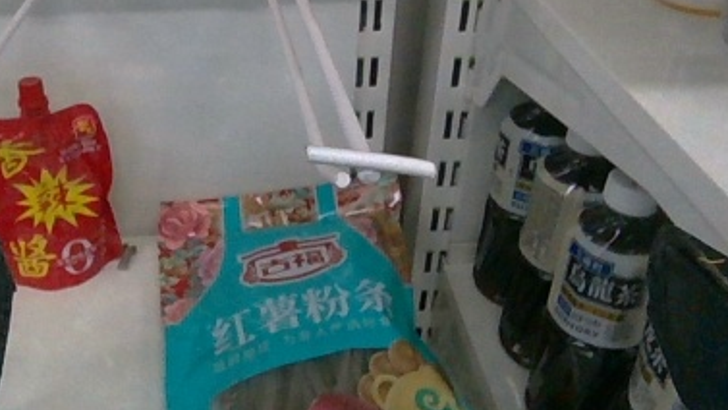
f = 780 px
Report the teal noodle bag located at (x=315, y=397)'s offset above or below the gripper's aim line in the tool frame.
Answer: 30.7 cm down
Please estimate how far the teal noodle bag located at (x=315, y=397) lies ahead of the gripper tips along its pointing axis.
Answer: about 22.7 cm
